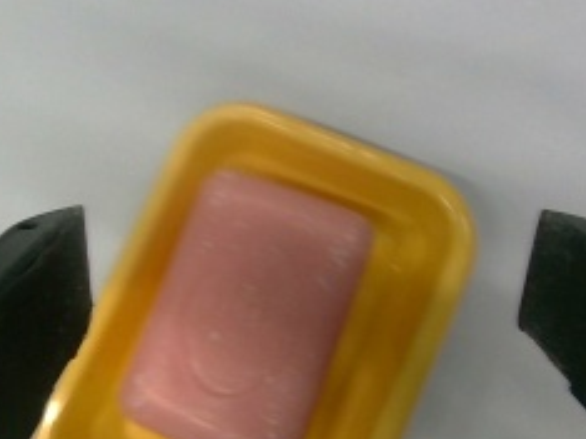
**Question:** How long would a straight line from pixel x=385, y=41 to the yellow soap dish seen at x=422, y=278 be, in centimetres? Answer in JSON.
**Answer:** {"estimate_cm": 9.6}

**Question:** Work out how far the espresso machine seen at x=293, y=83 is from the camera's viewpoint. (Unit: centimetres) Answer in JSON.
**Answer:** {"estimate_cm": null}

**Question:** Does the photo show a pink soap bar? Answer in JSON.
**Answer:** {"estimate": true}

